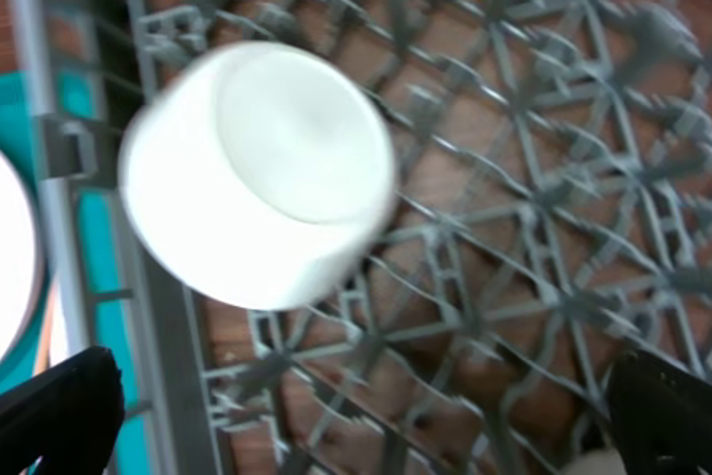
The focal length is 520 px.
If air were blown at the dish rack @ (609, 54) from the photo's middle outward, which way would the dish rack @ (609, 54) be pushed, left or right? Right
If each half of the frame held a separate inventory, which half's inventory, right or left, would be missing the dish rack @ (609, 54)? Left
